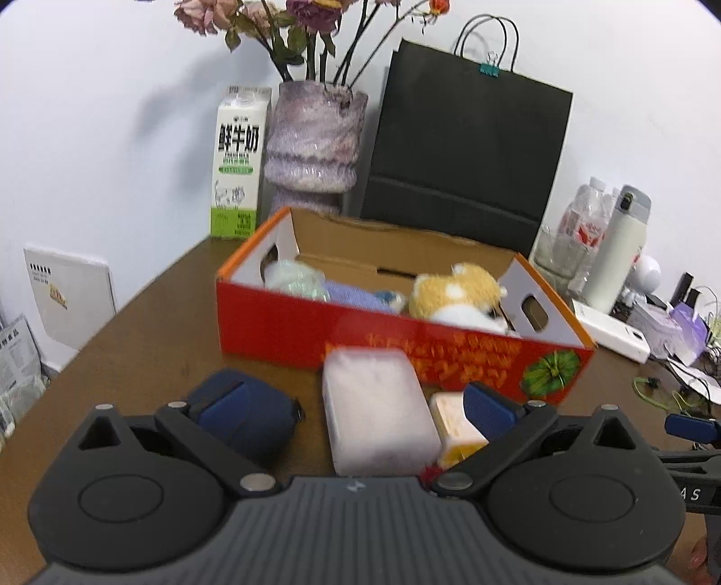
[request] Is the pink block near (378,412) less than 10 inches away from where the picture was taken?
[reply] yes
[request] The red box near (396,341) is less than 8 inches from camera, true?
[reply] no
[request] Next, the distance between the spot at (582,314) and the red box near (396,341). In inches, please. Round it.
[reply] Going straight from the spot at (582,314) to the red box near (396,341) covers 13 inches.
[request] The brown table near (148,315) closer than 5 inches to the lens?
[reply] no
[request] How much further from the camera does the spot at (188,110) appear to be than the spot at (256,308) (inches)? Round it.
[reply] The depth of the spot at (188,110) exceeds that of the spot at (256,308) by 9 inches.
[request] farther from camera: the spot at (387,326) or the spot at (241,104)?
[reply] Comparing how far the spot at (387,326) and the spot at (241,104) are from the camera, the farther is the spot at (241,104).
